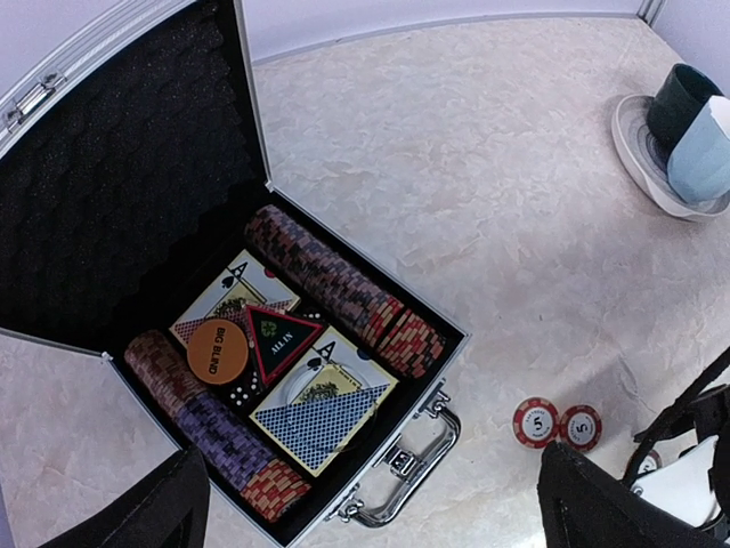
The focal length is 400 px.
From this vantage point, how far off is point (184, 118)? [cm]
That's 20.3 cm.
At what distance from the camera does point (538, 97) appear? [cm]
42.2 cm.
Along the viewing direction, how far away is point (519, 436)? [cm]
Estimated at 27.8 cm.
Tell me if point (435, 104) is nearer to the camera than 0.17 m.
no
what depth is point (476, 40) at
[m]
About 0.466 m from the camera.
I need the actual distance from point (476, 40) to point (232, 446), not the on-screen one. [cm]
They're about 53.9 cm apart.
